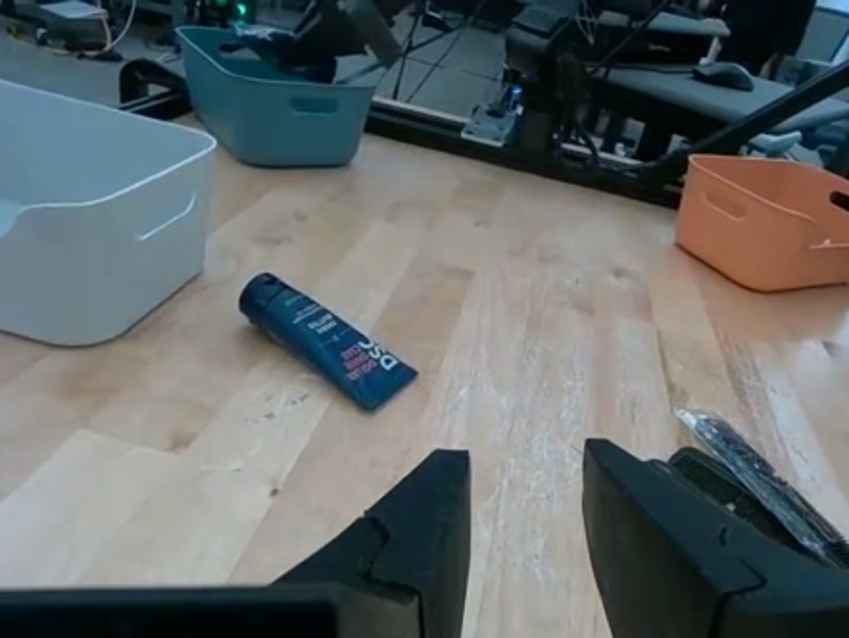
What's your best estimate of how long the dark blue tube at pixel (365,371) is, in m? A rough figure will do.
0.10
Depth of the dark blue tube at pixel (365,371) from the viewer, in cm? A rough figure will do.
33
